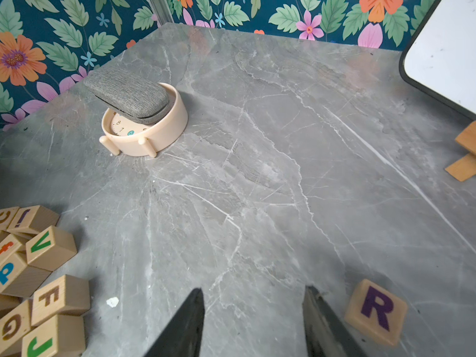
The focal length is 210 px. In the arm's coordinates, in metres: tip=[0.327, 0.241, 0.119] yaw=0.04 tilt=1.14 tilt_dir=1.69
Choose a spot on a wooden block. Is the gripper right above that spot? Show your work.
Wooden block: at (53, 344)
Going straight down, the gripper lands at: (268, 325)
Offset right in the picture ≈ -0.174 m
Offset up in the picture ≈ -0.014 m
Picture right, in the arm's axes = (cos(yaw), sin(yaw)) = (cos(0.04), sin(0.04)) = (0.999, 0.040)
Picture up, in the arm's axes = (-sin(yaw), cos(yaw)) = (-0.040, 0.999)
Move = offset right × picture right + offset up × picture up = -0.174 × (0.999, 0.040) + (-0.014) × (-0.040, 0.999) = (-0.173, -0.021) m
Target = tip + move = (0.327, 0.241) + (-0.173, -0.021) = (0.154, 0.220) m
Length of the move = √((-0.173)² + (-0.021)²) = 0.174 m
Lined up (within 0.02 m)? 0.174 ≥ 0.02, so no
